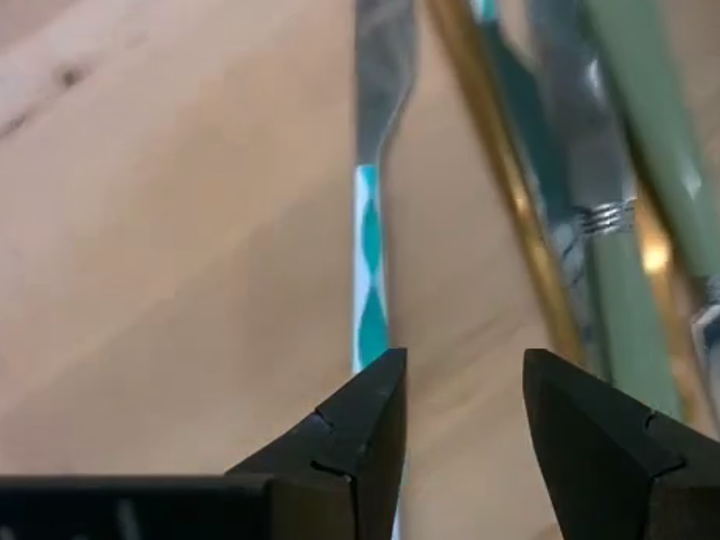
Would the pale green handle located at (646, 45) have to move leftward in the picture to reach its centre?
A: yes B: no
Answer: A: yes
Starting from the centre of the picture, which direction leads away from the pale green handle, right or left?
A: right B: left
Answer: B: left
